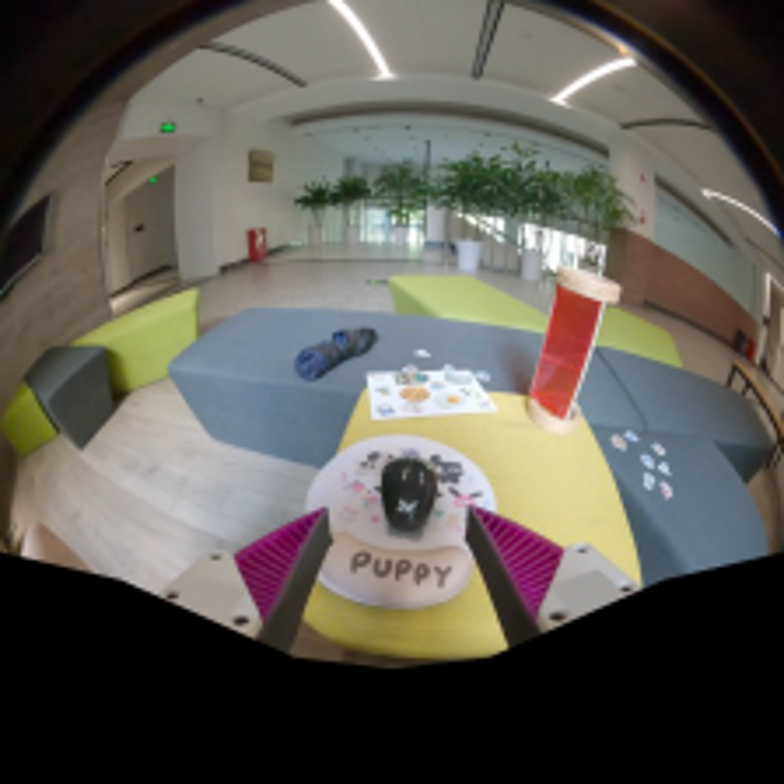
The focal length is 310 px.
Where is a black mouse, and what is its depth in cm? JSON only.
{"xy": [411, 488], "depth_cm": 31.2}
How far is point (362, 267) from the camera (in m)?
3.741
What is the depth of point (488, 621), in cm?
21.8
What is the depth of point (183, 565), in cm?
57.3
